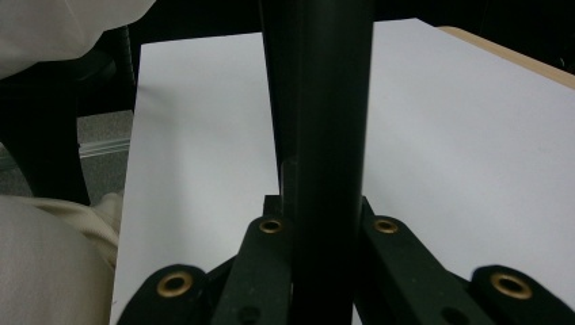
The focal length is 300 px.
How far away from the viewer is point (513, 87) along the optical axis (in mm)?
355

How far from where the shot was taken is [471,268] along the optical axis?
178mm

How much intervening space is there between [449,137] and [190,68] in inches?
12.65

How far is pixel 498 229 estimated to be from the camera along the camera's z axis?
19.9 centimetres

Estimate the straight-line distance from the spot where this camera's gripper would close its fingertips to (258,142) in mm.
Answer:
164

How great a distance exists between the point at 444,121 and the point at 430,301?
11.36 inches

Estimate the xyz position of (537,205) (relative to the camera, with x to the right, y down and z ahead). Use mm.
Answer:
(185, 32, 215)

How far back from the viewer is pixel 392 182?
0.23 meters

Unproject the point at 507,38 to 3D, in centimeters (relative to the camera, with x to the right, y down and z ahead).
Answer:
(100.7, -56.3, 133.2)

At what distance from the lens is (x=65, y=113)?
1.087 feet

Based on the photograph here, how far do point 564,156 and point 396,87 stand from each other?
17.0cm

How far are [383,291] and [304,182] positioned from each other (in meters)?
0.03

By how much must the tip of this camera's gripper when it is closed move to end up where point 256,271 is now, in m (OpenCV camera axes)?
(-0.015, 0.016, -0.052)

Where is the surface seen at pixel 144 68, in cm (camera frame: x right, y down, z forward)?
(-19.1, -12.6, 39.3)

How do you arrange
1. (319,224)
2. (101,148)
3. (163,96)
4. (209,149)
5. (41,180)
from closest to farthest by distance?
(319,224) < (209,149) < (163,96) < (41,180) < (101,148)

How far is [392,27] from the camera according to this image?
1.707 feet

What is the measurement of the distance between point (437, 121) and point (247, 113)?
0.20 metres

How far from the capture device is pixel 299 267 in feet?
0.21

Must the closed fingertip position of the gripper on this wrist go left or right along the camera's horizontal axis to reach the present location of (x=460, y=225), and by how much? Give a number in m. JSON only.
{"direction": "right", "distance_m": 0.110}

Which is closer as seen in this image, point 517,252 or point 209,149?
point 517,252

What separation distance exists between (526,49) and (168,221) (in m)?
1.68

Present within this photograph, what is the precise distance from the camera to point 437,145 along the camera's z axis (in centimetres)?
26.8

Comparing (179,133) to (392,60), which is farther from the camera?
(392,60)

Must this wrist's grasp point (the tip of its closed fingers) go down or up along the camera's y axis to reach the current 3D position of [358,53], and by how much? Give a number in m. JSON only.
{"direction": "up", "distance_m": 0.027}

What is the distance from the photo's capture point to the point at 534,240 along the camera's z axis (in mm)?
193

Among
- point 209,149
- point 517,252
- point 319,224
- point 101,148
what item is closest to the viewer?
point 319,224

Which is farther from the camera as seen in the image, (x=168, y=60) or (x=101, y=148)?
(x=101, y=148)
